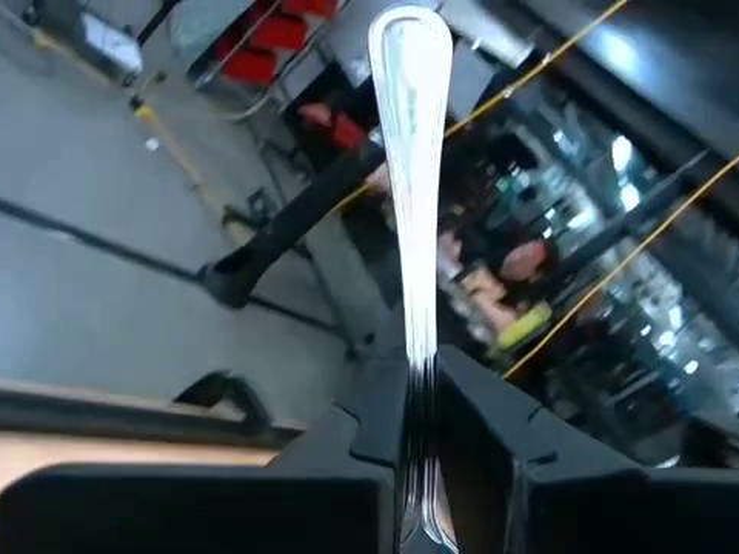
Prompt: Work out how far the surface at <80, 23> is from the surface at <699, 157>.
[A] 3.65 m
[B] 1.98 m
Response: A

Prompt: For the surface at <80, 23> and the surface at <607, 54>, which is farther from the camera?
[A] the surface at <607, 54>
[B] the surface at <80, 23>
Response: A

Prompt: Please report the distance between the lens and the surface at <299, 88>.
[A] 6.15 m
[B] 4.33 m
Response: B

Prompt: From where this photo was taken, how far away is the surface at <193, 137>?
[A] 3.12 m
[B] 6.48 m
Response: A

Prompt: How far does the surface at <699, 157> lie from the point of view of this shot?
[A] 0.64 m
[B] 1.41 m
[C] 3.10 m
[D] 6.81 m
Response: C

